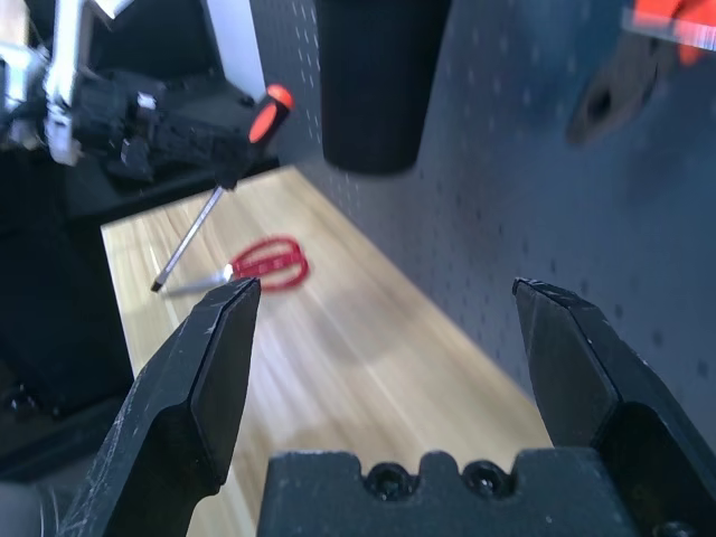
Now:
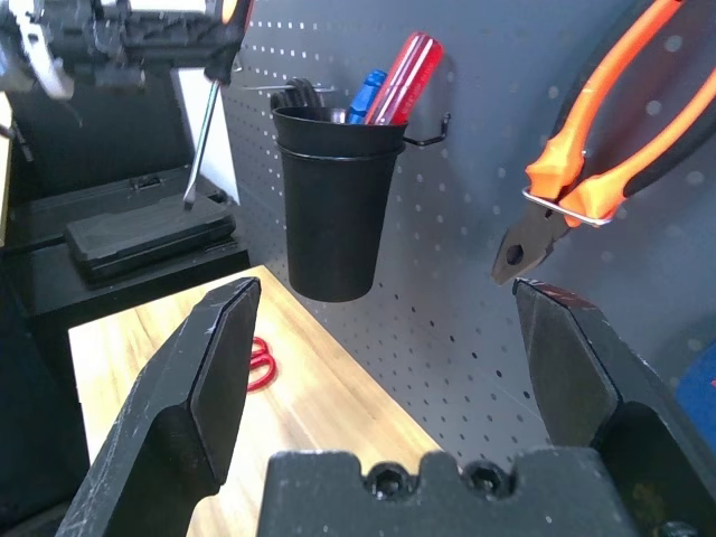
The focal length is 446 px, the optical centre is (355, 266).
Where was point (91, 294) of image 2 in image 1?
[121, 200]
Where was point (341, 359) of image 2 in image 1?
[376, 260]
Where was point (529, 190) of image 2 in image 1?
[631, 17]
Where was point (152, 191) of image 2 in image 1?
[177, 97]
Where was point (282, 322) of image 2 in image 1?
[314, 223]
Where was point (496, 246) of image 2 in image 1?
[566, 113]
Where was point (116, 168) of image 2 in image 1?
[140, 71]
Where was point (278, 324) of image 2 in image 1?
[309, 226]
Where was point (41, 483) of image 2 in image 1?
[93, 377]
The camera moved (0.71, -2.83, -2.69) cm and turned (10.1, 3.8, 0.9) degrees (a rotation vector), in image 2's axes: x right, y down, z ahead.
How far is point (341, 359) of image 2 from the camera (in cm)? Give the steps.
In image 1: (376, 260)
Lens distortion: small
Without the rotation = (376, 260) rotated by (-10.1, -3.8, -0.9) degrees = (347, 339)
Disparity in y = 339 − 359 = -20 px
Pixels from centre = 339 − 266 = 73 px
Depth = (focal length × move down − pixels from centre × move ahead) ÷ disparity = (446 × (-2.83) − 73 × (-2.69)) ÷ (-20) = (-1262.18 − (-196.37)) ÷ (-20) = -1065.81 ÷ (-20) = 53.3 cm
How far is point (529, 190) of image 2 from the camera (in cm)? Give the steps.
In image 1: (631, 17)
Lens distortion: small
Without the rotation = (631, 17) rotated by (-10.1, -3.8, -0.9) degrees = (570, 115)
Disparity in y = 115 − 190 = -75 px
Pixels from centre = 115 − 266 = -151 px
Depth = (focal length × move down − pixels from centre × move ahead) ÷ disparity = (446 × (-2.83) − (-151) × (-2.69)) ÷ (-75) = (-1262.18 − 406.19) ÷ (-75) = -1668.37 ÷ (-75) = 22.2 cm
